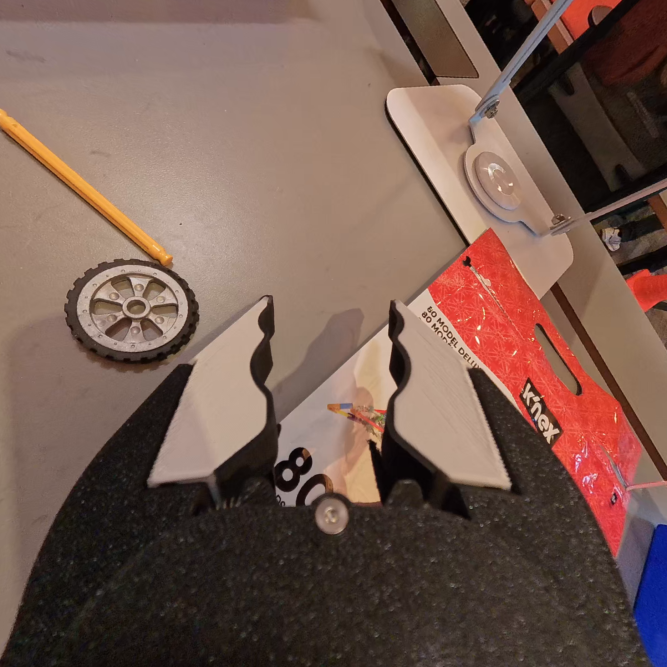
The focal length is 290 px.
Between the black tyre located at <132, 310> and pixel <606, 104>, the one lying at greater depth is pixel <606, 104>.
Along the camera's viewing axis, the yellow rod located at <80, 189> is 124 mm out.
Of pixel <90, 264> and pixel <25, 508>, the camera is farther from pixel <90, 264>.
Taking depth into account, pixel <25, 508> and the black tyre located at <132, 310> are 76 mm apart.
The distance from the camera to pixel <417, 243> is 218 mm.
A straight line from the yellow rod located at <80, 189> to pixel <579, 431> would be 351 mm long.
